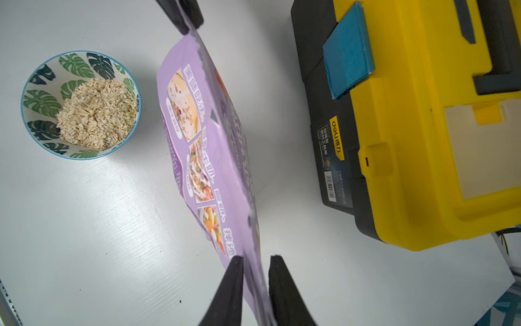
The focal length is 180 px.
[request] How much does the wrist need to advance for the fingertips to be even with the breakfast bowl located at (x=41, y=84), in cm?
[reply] 16.5
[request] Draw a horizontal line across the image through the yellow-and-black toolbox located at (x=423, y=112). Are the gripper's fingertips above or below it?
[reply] below
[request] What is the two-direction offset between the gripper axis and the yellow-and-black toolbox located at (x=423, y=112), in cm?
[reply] right: 12.7, up: 5.6
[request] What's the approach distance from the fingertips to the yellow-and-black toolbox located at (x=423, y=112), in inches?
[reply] 3.1
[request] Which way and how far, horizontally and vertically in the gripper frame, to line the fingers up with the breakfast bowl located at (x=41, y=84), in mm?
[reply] left: 255, up: 67
